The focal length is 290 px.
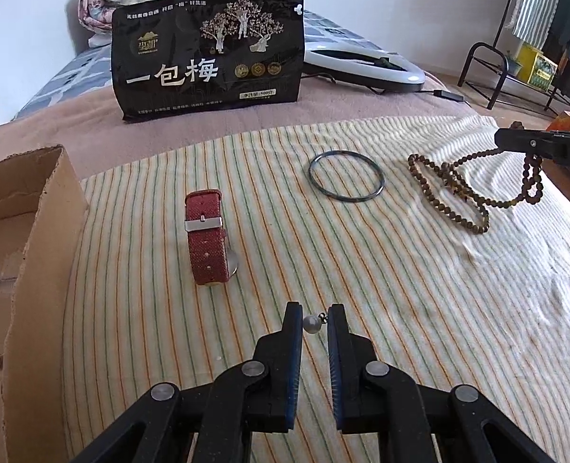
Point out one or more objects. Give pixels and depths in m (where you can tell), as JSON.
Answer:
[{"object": "striped cloth", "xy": [359, 271], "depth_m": 0.191}, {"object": "dark bangle", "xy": [345, 175]}, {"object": "small pearl earring", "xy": [312, 322]}, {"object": "metal rack", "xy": [498, 88], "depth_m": 1.241}, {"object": "open cardboard box", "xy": [4, 271]}, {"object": "black snack bag", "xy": [209, 58], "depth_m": 0.294}]

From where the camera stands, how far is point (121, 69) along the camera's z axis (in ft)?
0.863

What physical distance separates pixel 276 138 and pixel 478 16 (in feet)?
7.148

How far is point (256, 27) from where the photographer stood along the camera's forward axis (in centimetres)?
28.8

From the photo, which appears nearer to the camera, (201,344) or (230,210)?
(201,344)

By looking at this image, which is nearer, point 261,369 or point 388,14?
point 261,369

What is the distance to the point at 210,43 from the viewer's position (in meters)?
0.285

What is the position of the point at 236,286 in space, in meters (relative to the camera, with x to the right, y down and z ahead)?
(-0.031, 0.034, 0.180)

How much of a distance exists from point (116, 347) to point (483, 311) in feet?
0.830

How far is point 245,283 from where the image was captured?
0.182 metres

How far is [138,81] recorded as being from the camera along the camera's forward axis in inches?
10.96

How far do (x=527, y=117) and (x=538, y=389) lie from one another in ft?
7.268

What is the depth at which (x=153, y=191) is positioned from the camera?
232 millimetres

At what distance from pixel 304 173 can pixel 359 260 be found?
0.326 feet

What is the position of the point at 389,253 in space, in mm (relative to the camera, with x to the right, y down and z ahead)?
(75, 15, 202)

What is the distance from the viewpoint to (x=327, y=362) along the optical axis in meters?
0.151

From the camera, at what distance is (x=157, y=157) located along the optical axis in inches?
10.23

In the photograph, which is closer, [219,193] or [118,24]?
[219,193]
